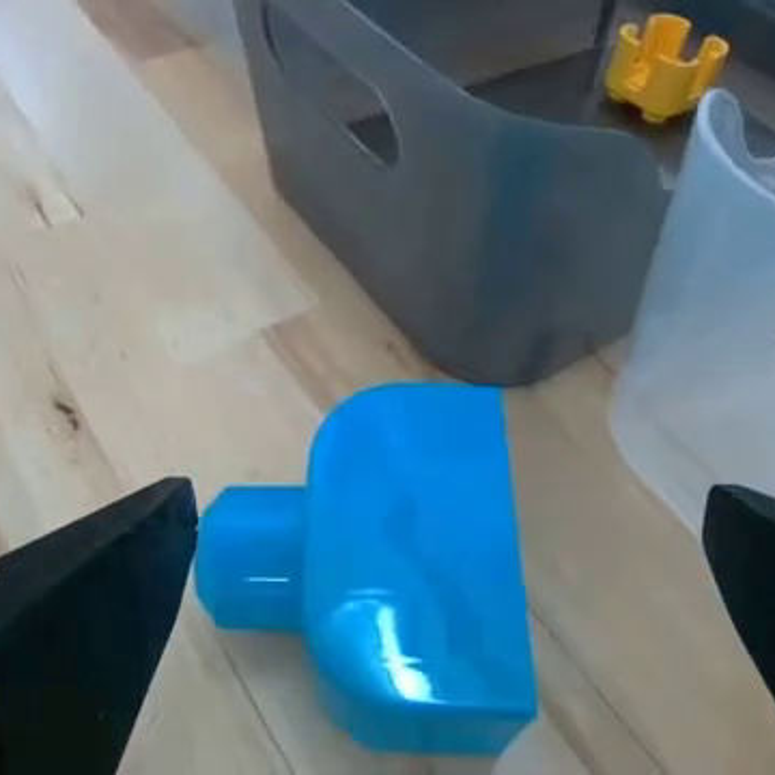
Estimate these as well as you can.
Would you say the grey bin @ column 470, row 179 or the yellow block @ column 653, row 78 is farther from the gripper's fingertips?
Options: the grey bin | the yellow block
the yellow block

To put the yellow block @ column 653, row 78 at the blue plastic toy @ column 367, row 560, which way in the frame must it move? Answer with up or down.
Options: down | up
down

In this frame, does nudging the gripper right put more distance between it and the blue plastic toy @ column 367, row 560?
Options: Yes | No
Yes

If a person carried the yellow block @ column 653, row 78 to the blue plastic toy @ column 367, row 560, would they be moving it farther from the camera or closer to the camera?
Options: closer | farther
closer

